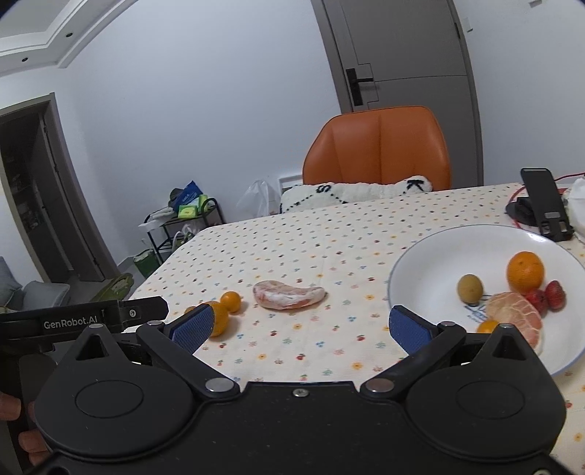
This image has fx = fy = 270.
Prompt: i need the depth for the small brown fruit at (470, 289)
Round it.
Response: Its depth is about 21cm.

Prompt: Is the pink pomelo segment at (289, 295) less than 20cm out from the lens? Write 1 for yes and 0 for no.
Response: 0

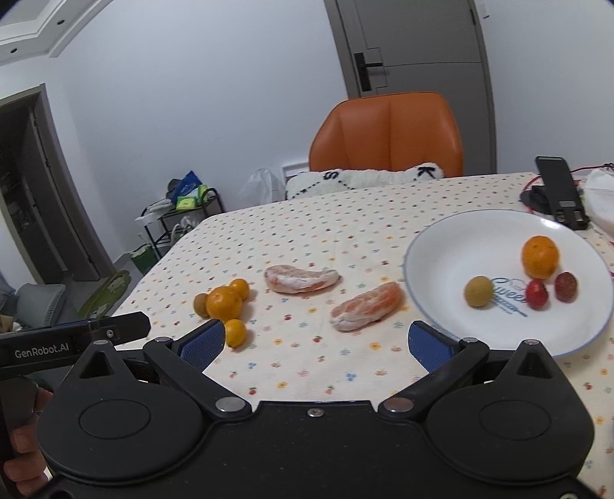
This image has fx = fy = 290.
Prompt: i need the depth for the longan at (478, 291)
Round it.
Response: Its depth is about 21cm.

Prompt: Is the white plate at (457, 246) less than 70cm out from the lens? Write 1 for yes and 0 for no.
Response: 1

